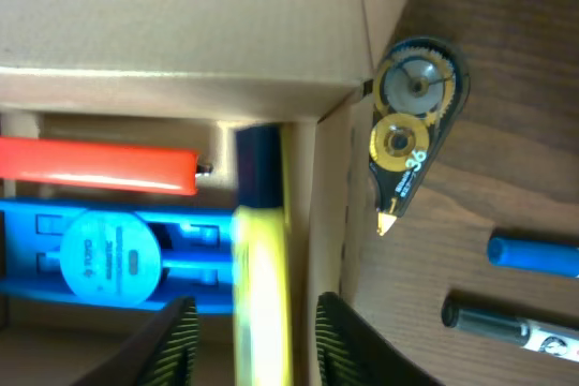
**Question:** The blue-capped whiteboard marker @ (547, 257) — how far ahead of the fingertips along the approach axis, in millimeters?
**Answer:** 72 millimeters

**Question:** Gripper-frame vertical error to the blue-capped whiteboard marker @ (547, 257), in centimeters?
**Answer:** down: 3.0 centimeters

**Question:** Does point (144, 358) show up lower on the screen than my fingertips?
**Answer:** yes

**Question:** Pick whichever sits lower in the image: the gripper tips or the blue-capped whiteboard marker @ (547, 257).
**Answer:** the gripper tips

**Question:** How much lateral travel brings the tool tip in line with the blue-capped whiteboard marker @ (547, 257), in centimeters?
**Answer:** right: 14.6 centimeters

